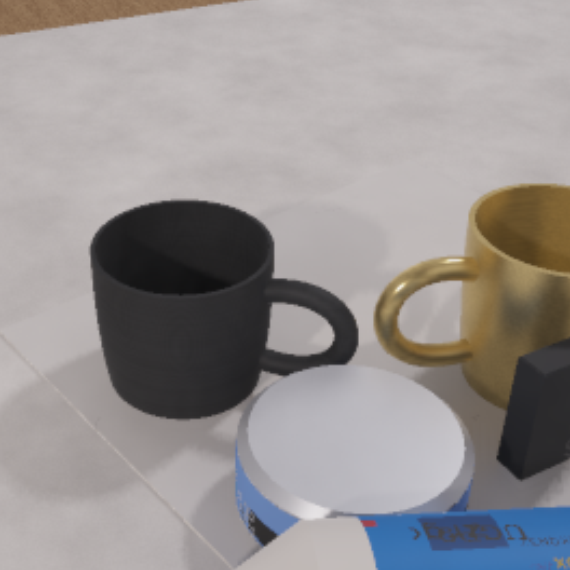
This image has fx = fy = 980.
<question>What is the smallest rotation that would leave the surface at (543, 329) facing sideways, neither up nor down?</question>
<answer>about 4°</answer>
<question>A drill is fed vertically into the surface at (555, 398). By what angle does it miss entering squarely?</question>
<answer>about 90°</answer>
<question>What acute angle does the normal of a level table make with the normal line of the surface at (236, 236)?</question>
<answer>about 90°</answer>
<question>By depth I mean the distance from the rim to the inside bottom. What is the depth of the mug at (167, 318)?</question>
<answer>about 5.7cm</answer>
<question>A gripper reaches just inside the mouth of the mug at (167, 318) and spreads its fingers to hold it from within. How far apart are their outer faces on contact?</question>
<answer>about 7.1cm</answer>
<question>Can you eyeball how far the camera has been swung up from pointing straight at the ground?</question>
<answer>about 56°</answer>
